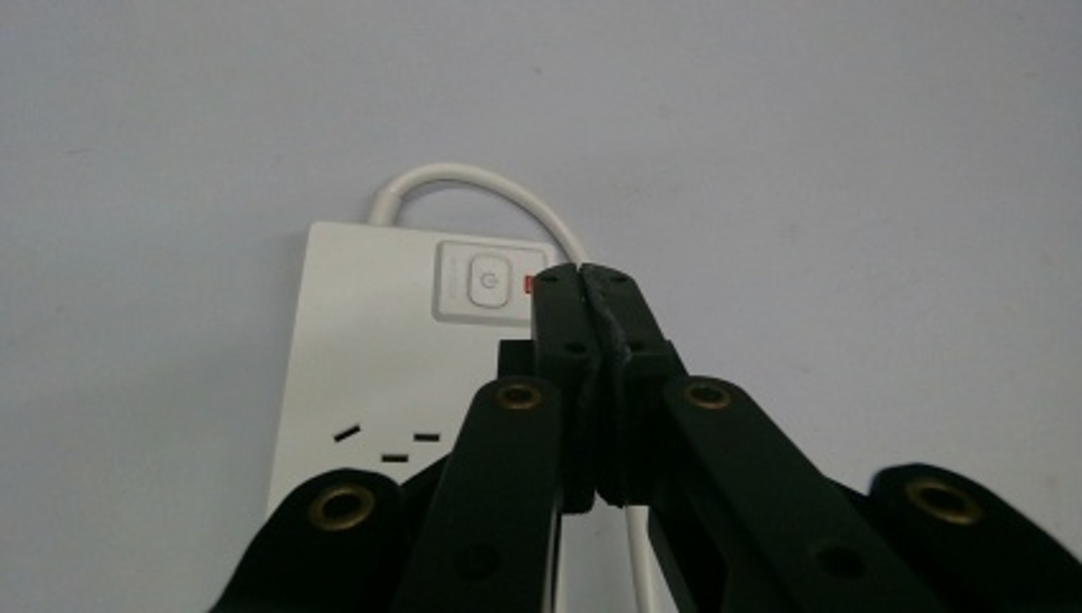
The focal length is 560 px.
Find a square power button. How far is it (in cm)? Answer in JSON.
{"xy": [486, 274], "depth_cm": 18.9}
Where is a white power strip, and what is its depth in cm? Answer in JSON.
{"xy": [414, 297], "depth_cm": 18.3}
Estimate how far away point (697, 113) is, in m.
0.275
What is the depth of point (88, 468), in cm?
16.7
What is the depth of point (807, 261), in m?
0.259
